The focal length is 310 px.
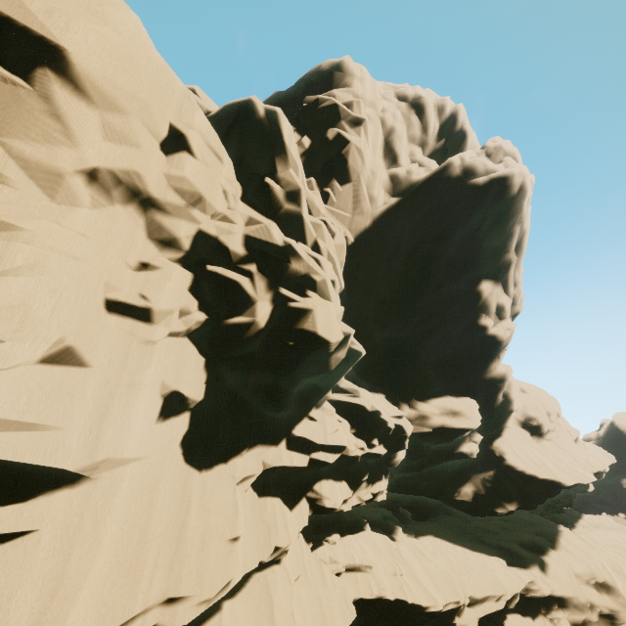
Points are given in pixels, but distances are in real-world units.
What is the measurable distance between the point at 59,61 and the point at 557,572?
119 ft

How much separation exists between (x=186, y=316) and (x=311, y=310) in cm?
394

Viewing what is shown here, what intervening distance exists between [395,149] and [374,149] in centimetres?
276

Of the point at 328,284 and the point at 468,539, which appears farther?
the point at 468,539

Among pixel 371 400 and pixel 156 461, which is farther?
pixel 371 400

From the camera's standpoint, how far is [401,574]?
1642 cm

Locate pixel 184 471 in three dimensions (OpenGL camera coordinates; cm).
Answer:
(-344, -424, -836)

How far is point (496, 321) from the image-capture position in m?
27.9

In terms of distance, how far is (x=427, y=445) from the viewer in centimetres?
2548

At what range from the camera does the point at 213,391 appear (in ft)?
34.1

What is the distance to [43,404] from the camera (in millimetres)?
5309

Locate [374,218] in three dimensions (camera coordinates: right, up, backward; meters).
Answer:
(4.30, 6.64, -22.02)

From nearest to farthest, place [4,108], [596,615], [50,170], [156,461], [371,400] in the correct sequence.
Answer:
[4,108]
[50,170]
[156,461]
[371,400]
[596,615]

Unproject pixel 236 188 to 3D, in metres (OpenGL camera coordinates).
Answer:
(-2.77, 4.50, -11.29)

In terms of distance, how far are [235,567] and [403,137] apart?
27563 mm

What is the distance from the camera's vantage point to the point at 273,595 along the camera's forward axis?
10.1 meters

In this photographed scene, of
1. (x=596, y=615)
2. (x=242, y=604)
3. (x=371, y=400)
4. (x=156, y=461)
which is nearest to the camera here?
(x=156, y=461)

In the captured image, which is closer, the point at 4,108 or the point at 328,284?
the point at 4,108

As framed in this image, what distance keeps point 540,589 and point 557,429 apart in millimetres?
16006

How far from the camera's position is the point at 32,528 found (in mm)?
5156

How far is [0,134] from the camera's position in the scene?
5.20 metres

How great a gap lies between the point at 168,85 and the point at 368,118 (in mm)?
17249

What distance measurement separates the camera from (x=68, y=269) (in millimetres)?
6223
